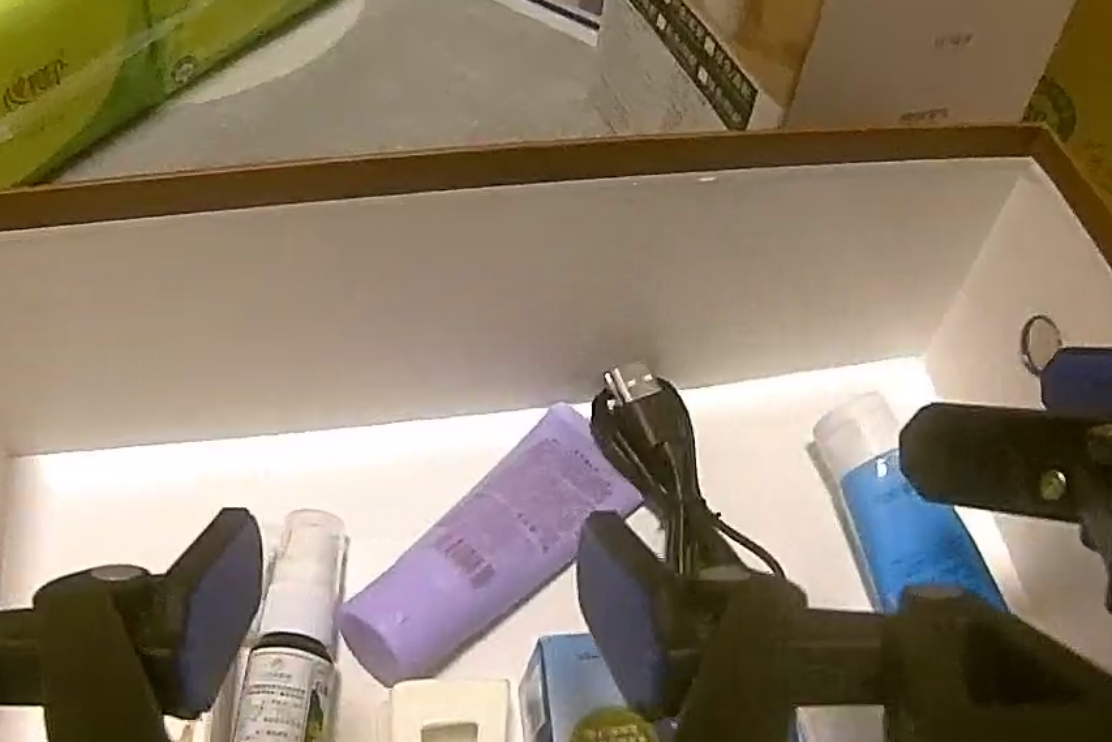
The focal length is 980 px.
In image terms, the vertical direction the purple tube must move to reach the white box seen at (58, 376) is up.
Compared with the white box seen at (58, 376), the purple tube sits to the right in the photo.
